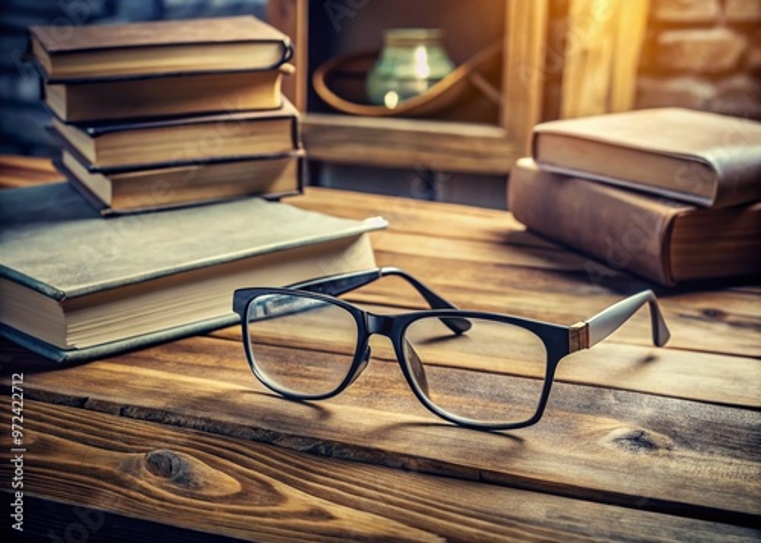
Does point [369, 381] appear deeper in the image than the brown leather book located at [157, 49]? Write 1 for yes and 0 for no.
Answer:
0
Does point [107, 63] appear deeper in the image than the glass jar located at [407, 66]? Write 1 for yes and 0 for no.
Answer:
0
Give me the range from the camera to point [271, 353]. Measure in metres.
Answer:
0.877 metres.
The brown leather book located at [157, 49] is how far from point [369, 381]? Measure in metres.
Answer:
0.318 metres.
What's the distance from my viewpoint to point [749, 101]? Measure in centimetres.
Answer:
148.8 centimetres.
